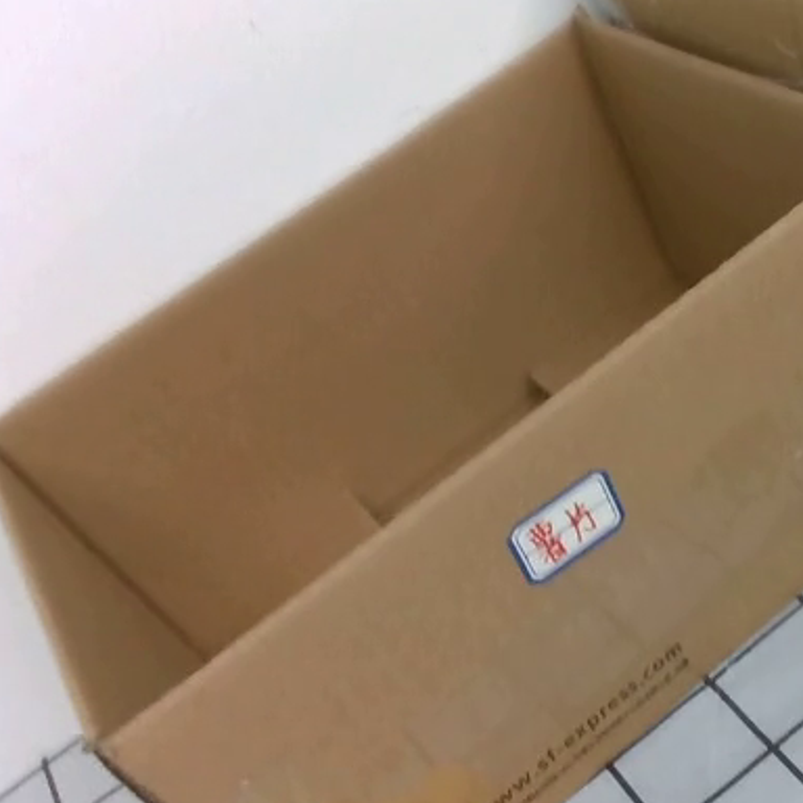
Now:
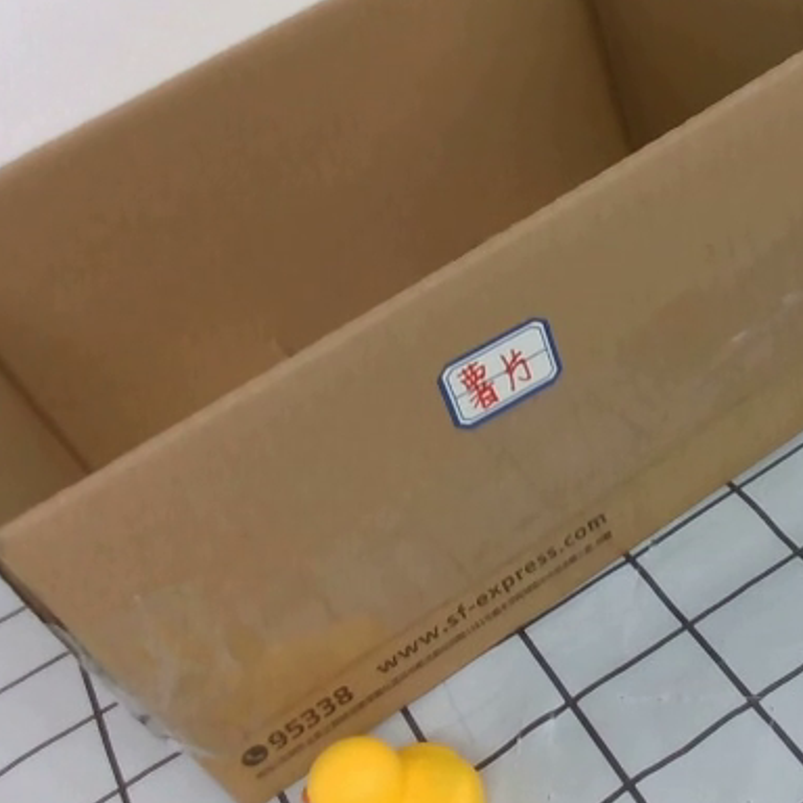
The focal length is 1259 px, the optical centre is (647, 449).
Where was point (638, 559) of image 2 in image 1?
[718, 682]
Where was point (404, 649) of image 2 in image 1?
[499, 797]
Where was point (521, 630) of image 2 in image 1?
[610, 765]
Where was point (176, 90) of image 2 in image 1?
[235, 272]
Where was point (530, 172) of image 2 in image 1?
[573, 300]
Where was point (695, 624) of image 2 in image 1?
[780, 746]
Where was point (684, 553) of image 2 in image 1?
[762, 672]
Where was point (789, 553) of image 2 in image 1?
out of view
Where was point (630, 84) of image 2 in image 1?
[662, 208]
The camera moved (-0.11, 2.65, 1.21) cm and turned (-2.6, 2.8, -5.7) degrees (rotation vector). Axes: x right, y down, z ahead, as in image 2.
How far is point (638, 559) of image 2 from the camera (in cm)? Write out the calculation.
Same point in image 1: (718, 682)
Lens distortion: small
With the camera's turn undone = (718, 682) rotated by (2.6, -2.8, 5.7) degrees = (636, 626)
Shift in y = 626 − 559 = 67 px
Pixels from centre = 626 − 449 = 177 px
Depth = (focal length × move down − pixels from centre × move ahead) / shift = (1259 × 2.65 − 177 × 1.21) / 67 = (3336.35 − 214.17) / 67 = 3122.18 / 67 = 46.6 cm
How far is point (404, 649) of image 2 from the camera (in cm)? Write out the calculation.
Same point in image 1: (499, 797)
Lens distortion: small
With the camera's turn undone = (499, 797) rotated by (2.6, -2.8, 5.7) degrees = (407, 719)
Shift in y = 719 − 649 = 70 px
Pixels from centre = 719 − 449 = 270 px
Depth = (focal length × move down − pixels from centre × move ahead) / shift = (1259 × 2.65 − 270 × 1.21) / 70 = (3336.35 − 326.7) / 70 = 3009.65 / 70 = 43.0 cm
